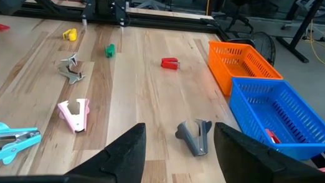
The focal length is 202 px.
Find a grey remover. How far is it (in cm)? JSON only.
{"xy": [195, 136], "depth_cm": 32.3}
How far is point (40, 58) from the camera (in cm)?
42.6
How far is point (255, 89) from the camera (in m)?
0.39
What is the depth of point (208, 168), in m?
0.28
